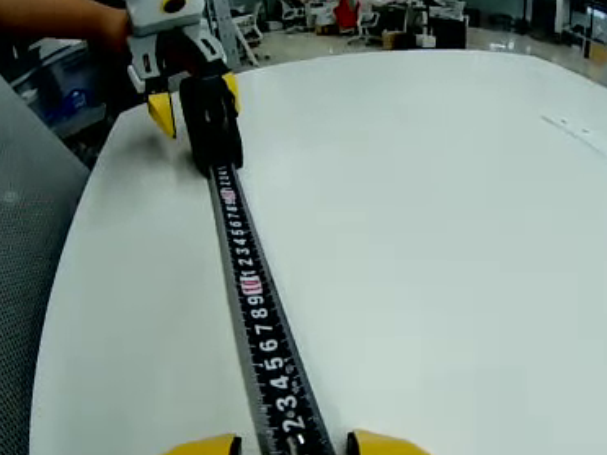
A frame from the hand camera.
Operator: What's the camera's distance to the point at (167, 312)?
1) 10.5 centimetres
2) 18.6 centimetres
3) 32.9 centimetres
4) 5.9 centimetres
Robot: 2
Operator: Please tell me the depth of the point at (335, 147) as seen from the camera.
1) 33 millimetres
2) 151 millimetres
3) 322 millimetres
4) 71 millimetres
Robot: 3
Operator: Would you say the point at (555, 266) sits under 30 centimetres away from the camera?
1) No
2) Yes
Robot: 2
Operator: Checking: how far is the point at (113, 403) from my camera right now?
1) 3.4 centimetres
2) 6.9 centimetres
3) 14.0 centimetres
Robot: 3
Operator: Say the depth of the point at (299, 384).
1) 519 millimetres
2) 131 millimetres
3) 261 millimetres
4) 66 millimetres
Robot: 2
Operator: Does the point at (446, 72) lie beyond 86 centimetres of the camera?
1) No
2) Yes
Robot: 1
